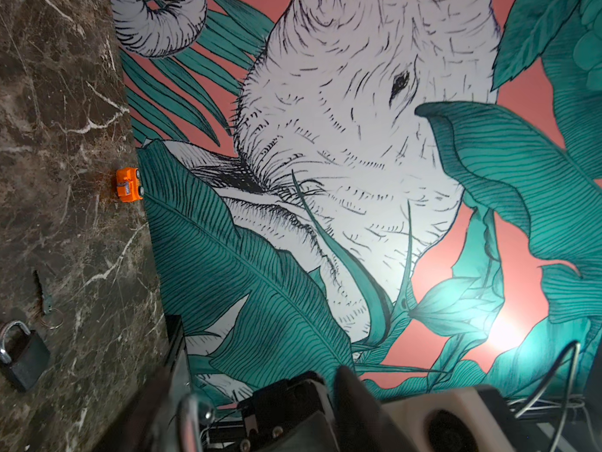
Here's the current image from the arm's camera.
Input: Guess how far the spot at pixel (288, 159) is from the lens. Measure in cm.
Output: Somewhere near 56.8 cm.
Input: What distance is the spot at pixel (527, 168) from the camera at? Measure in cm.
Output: About 64.2 cm from the camera.
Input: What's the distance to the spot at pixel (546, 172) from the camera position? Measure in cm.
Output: 64.9 cm, roughly.
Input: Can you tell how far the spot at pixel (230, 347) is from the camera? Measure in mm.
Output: Estimated at 663 mm.
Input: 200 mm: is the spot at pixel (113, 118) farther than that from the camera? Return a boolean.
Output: true
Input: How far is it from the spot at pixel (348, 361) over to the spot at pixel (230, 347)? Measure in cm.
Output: Estimated: 27.8 cm.
